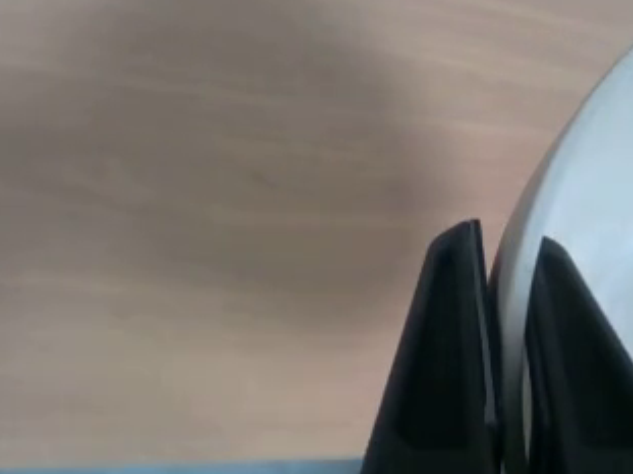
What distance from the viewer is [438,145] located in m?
0.317

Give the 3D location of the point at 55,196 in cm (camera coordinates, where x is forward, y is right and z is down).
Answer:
(28.4, -9.9, -1.5)

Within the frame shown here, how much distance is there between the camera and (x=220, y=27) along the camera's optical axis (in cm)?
31.3

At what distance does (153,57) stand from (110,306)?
0.352ft

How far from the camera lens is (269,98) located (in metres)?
0.308

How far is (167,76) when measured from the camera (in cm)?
30.3

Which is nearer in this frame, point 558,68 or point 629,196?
point 629,196

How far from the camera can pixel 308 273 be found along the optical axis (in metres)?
0.290

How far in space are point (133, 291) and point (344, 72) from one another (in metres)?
0.136

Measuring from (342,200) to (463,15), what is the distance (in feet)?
0.396

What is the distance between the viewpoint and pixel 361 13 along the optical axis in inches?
12.86

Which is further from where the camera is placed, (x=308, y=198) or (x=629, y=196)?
(x=308, y=198)

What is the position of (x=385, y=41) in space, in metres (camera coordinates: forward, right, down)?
(0.325, 0.035, -0.094)

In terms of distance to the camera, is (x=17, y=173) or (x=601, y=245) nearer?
(x=601, y=245)

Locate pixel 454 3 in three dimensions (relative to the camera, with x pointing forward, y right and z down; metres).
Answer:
(0.338, 0.071, -0.119)

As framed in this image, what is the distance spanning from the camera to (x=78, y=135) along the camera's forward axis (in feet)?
0.955

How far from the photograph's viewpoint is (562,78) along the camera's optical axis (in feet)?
1.107

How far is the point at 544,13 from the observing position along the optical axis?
1.138 feet

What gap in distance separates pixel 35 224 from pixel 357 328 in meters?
0.131

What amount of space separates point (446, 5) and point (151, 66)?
0.145 metres

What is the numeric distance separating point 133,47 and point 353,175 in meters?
0.106
